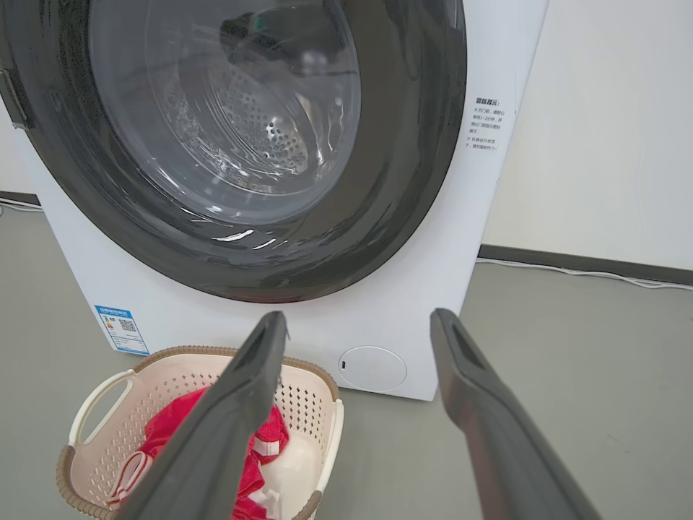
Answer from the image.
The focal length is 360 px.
the basket at (309, 404) camera distance: 50.7cm
the surface at (474, 312) camera distance: 81.1cm
